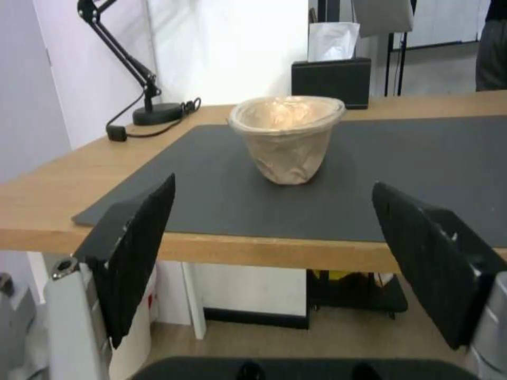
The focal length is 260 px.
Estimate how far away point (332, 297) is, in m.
1.263
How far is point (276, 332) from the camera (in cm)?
118.3
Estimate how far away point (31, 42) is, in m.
0.870
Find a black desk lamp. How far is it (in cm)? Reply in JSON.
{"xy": [150, 115], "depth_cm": 70.4}
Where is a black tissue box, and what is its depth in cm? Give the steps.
Location: (342, 79)
Opposite edges: (291, 83), (369, 83)
Span in pixels = 369 − 291 = 78 px
Real span ≈ 19.4 cm
Distance from the camera = focal length × real span ÷ span in pixels = 260 × 19.4 ÷ 78 = 64.7 cm
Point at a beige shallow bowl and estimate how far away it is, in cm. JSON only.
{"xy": [285, 131], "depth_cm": 26.1}
